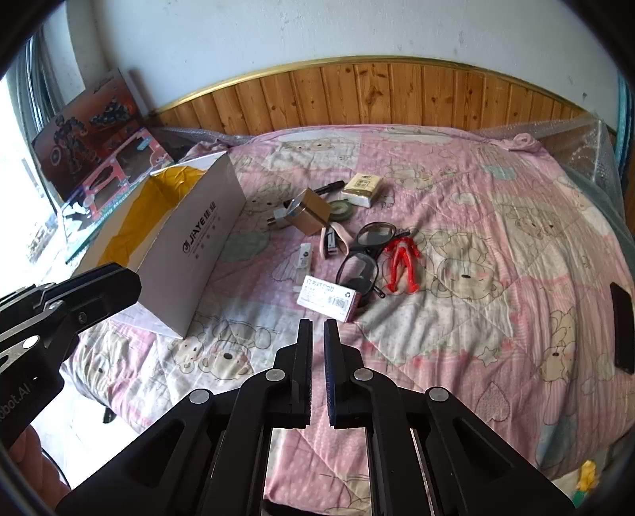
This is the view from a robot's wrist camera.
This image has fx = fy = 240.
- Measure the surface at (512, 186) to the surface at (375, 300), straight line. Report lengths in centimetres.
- around 42.9 centimetres
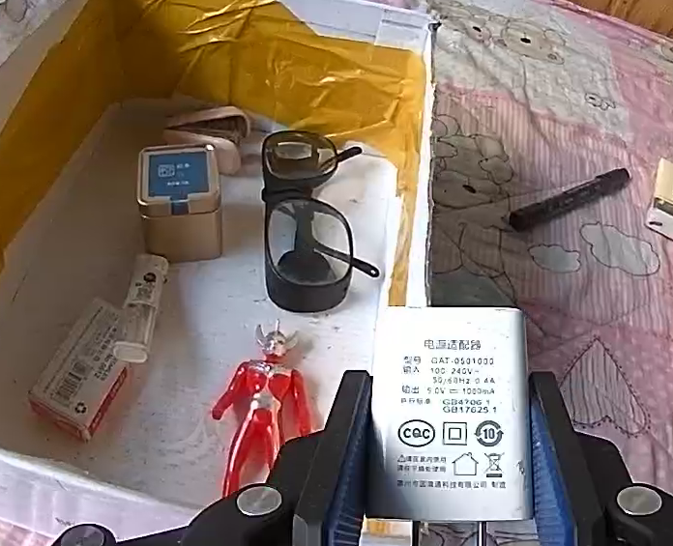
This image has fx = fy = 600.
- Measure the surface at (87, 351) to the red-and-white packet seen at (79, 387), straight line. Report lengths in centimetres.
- around 2.1 centimetres
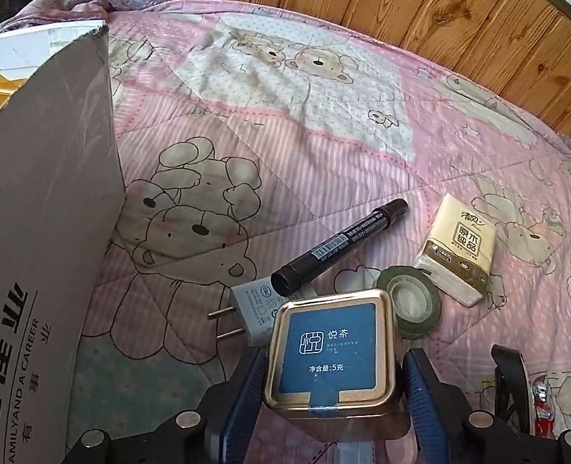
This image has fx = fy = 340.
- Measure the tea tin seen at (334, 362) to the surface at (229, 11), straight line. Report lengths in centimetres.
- around 46.2 centimetres
